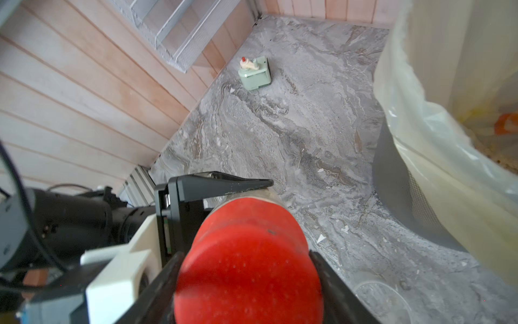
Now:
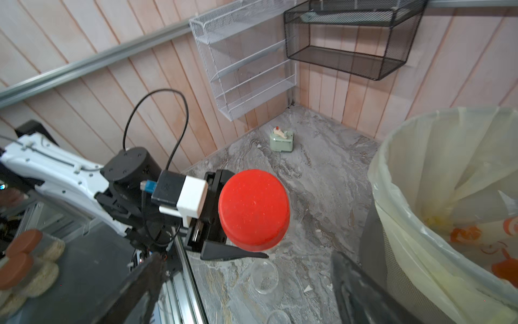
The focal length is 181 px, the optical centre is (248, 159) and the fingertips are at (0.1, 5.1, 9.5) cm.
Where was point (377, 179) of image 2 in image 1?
[393, 99]
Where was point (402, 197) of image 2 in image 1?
[450, 123]
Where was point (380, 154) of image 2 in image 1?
[394, 47]
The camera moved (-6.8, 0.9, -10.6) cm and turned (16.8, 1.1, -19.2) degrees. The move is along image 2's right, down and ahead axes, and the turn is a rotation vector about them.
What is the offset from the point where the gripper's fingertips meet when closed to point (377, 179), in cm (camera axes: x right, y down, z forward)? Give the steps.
Match in image 1: (393, 99)
Lens distortion: small, but non-square pixels can throw off triangulation
Depth by eye ≈ 24.1 cm
Right of the camera ≈ 17.1 cm
Down from the camera ≈ 2.5 cm
From the fingertips = (right, down, depth) - fingertips = (17.1, 2.5, 24.1) - (0.1, 5.1, 9.5) = (17.0, -2.6, 14.6) cm
Would closing now pinch that exact spot? no
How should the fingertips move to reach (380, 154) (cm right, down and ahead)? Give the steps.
Match in image 1: (394, 47)
Lens distortion: small, but non-square pixels can throw off triangulation
Depth by eye ≈ 25.0 cm
Right of the camera = (x - centre x) × depth / focal length = (380 - 248) × 25.0 / 181 = 18.2 cm
Down from the camera = (y - centre y) × depth / focal length = (154 - 159) × 25.0 / 181 = -0.7 cm
From the fingertips = (right, down, depth) - fingertips = (18.2, -0.7, 25.0) - (0.1, 5.1, 9.5) = (18.1, -5.8, 15.5) cm
Would closing now pinch that exact spot? no
